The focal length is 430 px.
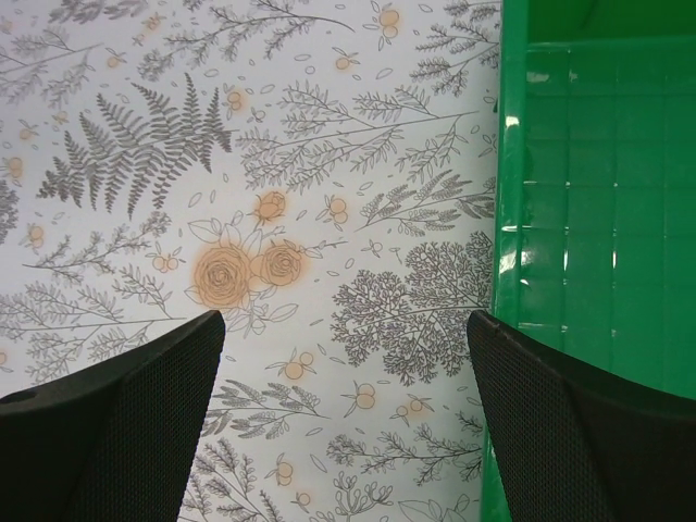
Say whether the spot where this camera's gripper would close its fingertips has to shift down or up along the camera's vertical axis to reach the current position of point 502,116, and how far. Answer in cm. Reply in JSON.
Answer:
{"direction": "up", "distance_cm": 8.9}

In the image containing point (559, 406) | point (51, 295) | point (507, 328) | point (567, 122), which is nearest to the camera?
point (559, 406)

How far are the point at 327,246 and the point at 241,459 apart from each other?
0.14 m

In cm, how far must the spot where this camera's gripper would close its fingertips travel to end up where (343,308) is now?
11.5

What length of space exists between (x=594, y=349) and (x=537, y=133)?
12.8cm

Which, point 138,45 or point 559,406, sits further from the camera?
point 138,45

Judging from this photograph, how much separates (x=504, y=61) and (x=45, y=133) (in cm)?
32.7

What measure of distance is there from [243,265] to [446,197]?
13.6cm

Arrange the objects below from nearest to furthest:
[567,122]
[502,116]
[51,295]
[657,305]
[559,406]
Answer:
[559,406] → [502,116] → [657,305] → [567,122] → [51,295]

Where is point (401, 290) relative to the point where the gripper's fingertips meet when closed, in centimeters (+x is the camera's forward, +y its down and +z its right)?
(10.9, -0.4, 3.4)

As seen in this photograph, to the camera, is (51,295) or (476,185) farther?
(51,295)

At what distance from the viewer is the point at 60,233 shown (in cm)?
30.8

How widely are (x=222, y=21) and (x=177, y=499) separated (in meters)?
0.31

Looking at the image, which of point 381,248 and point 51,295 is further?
point 51,295

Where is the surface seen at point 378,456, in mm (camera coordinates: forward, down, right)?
(250, 112, 18)

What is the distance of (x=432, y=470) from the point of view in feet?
0.80

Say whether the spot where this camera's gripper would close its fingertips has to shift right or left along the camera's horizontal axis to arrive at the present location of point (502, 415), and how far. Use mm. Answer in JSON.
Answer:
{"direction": "right", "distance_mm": 43}

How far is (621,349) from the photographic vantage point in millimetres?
230

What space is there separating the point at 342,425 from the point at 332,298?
3.01 inches

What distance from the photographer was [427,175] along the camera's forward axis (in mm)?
263

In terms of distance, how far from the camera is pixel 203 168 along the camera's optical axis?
0.29 metres

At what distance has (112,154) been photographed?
0.31 m

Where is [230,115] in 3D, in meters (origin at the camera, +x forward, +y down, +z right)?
(0.293, -0.103, -0.082)

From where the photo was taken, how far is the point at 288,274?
0.894 ft

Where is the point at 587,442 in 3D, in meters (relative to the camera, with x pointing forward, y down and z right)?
(0.074, 0.031, 0.042)

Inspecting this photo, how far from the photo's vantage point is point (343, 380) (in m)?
0.26

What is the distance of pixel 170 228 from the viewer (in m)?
0.29
